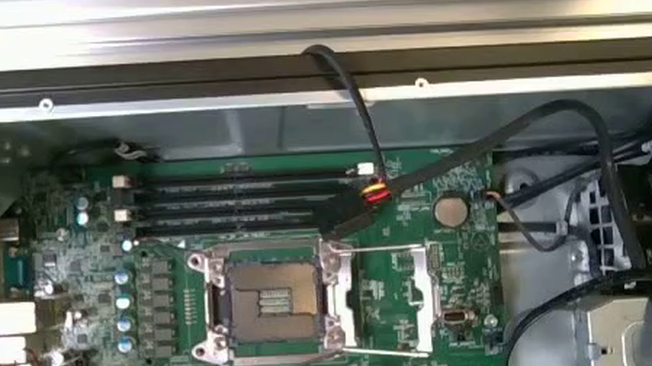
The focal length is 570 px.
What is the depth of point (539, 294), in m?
0.374
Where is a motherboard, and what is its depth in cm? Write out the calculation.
Pixel: (215, 333)
Opposite edges: (37, 346), (501, 330)
Size in pixels = sqrt((501 - 37)^2 + (346 - 330)^2) = 464 px
True size ≈ 28.8 cm
Distance = focal length * true size / size in pixels = 570 * 28.8 / 464 = 35.4 cm
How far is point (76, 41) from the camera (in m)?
0.381
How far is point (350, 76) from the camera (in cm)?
20.8
